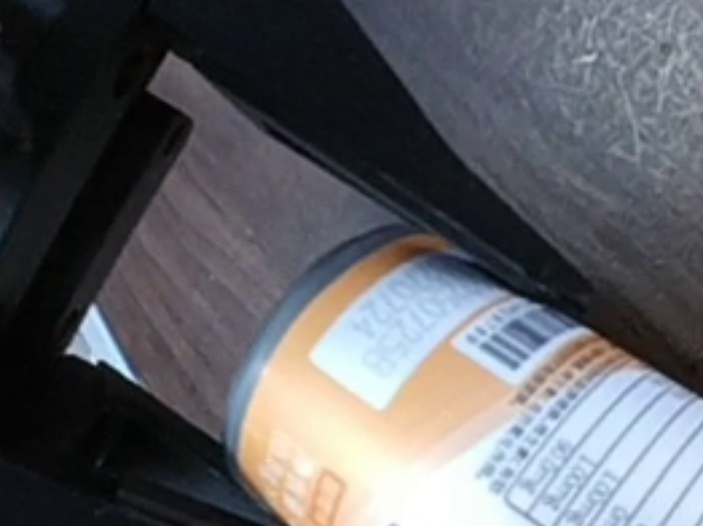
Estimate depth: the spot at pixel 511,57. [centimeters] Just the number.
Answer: 21.7
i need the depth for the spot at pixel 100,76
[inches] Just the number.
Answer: 4.3
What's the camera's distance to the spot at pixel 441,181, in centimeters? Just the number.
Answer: 12.2
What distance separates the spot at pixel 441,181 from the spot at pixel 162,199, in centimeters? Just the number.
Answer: 18.3
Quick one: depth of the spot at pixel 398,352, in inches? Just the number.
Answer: 4.7
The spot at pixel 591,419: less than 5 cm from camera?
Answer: no
